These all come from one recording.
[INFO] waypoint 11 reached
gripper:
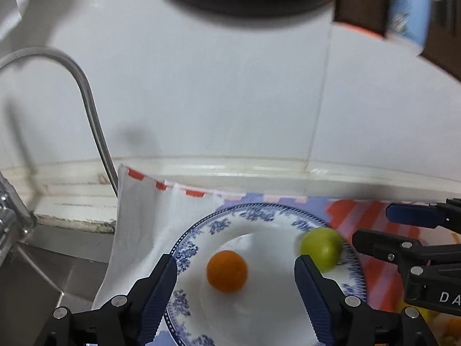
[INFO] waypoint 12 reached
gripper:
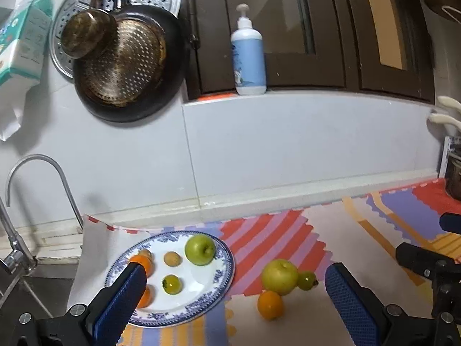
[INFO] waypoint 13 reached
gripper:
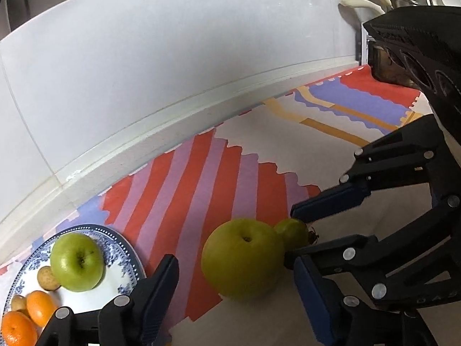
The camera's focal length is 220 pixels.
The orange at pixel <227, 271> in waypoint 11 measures 3.9 centimetres across.
